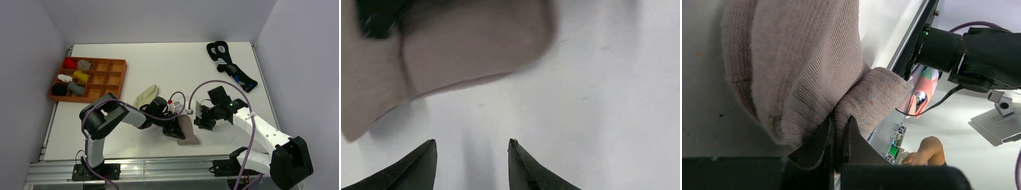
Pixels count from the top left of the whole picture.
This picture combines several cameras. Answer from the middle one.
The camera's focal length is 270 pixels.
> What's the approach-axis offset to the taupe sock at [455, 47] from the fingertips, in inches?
3.3 inches
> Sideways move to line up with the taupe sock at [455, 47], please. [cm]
1.4 centimetres left
